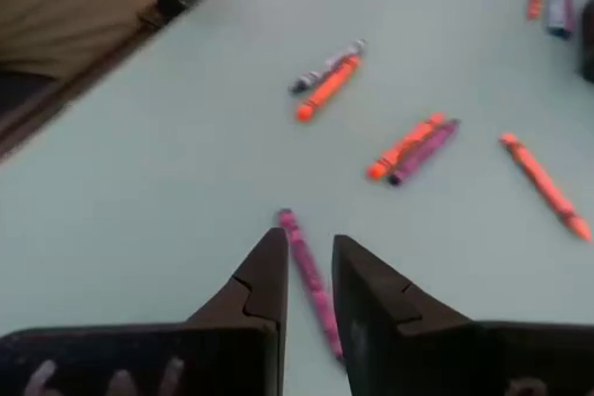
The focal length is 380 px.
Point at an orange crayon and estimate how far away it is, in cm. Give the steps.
Pixel: (549, 191)
Opposite edges: (504, 133), (589, 240)
Apparent size = sqrt((589 - 504)^2 + (240 - 133)^2) = 137 px
True size: about 9.4 cm
Depth = focal length * true size / apparent size = 380 * 9.4 / 137 = 26.1 cm
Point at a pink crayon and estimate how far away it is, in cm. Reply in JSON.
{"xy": [303, 250], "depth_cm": 19.6}
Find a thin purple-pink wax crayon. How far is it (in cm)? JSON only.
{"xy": [427, 149], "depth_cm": 26.3}
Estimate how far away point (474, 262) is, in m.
0.22
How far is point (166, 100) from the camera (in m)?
0.23
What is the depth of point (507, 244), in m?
0.24
